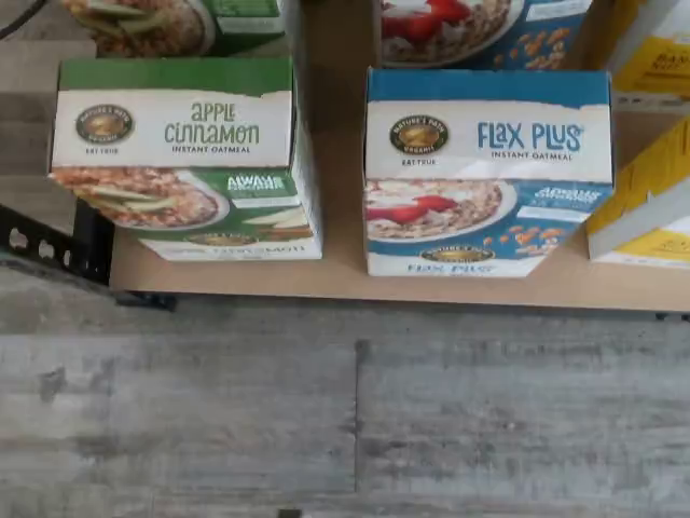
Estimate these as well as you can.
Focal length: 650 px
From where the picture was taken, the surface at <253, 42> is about 40.7 cm away.
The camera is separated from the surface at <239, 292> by 52.6 cm.
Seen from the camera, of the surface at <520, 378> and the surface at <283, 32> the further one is the surface at <520, 378>.
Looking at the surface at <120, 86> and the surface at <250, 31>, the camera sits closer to the surface at <120, 86>.
